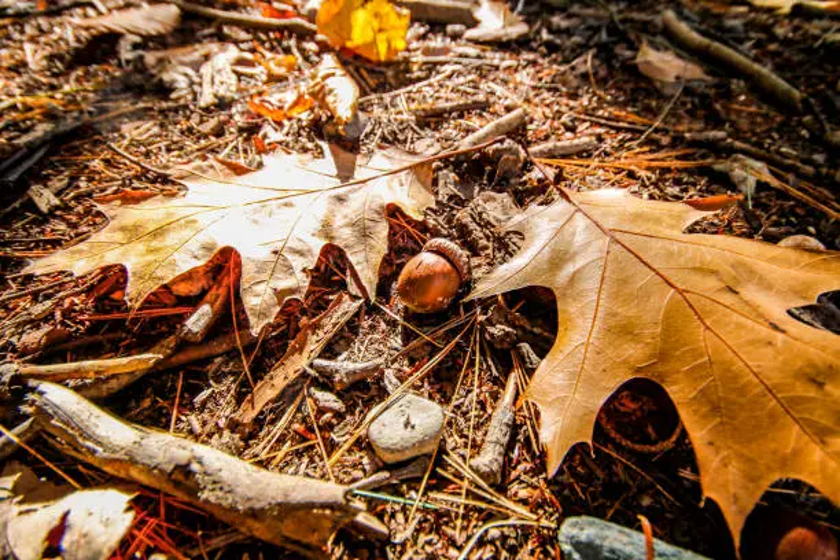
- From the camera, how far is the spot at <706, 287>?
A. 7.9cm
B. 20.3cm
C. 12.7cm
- C. 12.7cm
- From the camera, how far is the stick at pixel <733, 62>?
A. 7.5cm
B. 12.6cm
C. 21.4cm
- C. 21.4cm
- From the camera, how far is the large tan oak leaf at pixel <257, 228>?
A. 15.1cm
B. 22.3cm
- A. 15.1cm
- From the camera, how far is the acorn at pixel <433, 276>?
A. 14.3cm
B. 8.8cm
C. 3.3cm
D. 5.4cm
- A. 14.3cm
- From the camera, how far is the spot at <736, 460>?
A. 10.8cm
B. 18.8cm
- A. 10.8cm
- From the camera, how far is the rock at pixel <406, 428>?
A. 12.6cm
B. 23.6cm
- A. 12.6cm
